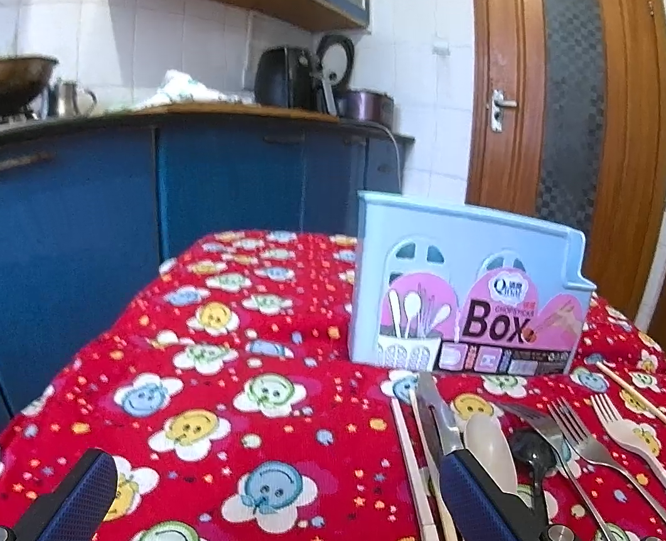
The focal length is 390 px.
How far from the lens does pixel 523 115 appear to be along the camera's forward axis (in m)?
1.348

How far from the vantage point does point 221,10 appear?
1.211 metres

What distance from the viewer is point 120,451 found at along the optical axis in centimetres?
15.4

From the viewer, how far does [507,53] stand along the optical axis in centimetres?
129.8

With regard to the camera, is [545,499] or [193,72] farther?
[193,72]

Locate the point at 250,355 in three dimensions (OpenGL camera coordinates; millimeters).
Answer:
(-55, -57, -252)

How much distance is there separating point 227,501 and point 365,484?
0.206 ft

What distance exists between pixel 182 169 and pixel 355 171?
71.7 centimetres

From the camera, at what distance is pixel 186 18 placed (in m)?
1.104

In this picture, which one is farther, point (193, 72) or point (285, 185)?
point (193, 72)

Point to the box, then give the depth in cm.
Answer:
(469, 287), 24.3 cm

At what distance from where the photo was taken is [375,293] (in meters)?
0.250

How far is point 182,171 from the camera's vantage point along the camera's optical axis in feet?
2.331

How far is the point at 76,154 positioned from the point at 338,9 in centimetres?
130.2

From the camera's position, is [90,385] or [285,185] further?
[285,185]

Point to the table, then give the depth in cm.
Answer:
(227, 445), 16.9 cm

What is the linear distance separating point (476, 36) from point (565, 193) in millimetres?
729

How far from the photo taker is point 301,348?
0.289 meters

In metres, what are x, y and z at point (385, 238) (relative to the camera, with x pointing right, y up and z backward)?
(0.032, 0.020, -0.240)
